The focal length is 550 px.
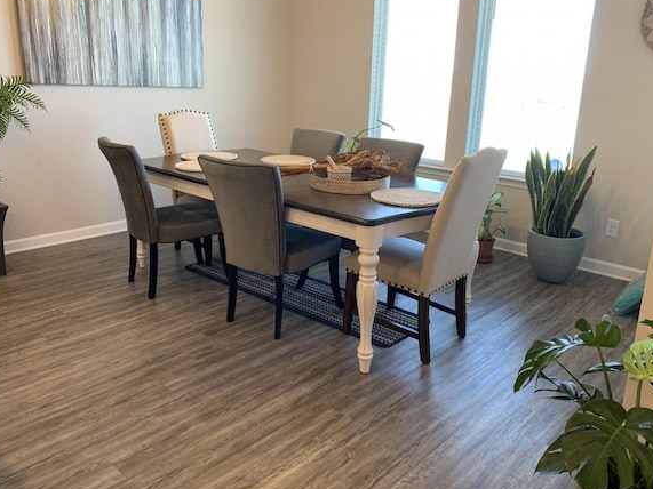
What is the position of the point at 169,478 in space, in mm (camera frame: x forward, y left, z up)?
(1817, 515, -769)

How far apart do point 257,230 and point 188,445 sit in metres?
1.01

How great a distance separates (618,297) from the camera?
11.2 ft

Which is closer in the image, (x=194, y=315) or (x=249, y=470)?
(x=249, y=470)

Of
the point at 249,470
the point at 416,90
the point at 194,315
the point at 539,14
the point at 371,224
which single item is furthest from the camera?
the point at 416,90

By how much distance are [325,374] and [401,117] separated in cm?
310

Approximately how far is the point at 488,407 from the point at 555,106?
264 centimetres

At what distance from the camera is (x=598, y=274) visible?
389cm

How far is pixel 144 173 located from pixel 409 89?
2743 millimetres

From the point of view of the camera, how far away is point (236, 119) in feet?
17.1

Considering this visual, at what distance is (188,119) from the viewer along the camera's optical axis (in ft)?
13.0

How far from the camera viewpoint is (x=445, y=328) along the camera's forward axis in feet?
9.69

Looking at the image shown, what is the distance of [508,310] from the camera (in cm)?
323

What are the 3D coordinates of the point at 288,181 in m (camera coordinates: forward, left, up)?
(2.99, 0.21, 0.35)

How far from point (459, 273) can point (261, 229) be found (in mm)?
983

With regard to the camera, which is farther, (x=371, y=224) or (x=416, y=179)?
(x=416, y=179)

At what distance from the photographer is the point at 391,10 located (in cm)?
482

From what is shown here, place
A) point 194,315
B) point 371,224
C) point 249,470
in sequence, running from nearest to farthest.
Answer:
point 249,470 → point 371,224 → point 194,315

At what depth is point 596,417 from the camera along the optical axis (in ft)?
4.00

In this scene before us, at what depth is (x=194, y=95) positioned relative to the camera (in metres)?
4.79

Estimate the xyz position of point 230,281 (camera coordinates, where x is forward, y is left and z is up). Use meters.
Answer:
(2.90, 0.51, -0.20)

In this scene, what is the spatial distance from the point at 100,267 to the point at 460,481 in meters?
2.78

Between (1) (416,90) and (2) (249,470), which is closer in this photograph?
(2) (249,470)
